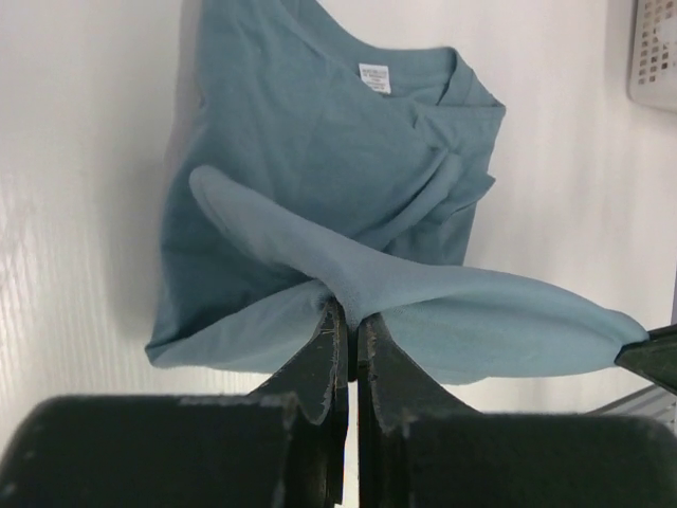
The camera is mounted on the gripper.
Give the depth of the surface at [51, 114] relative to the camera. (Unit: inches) 10.2 in
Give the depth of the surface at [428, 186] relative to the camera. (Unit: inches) 15.0 in
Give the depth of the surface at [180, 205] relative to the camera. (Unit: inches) 11.4 in
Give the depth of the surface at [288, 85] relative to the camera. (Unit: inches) 12.5 in
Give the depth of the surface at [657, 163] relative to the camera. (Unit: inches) 23.3 in
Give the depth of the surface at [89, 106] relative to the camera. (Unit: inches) 10.5 in
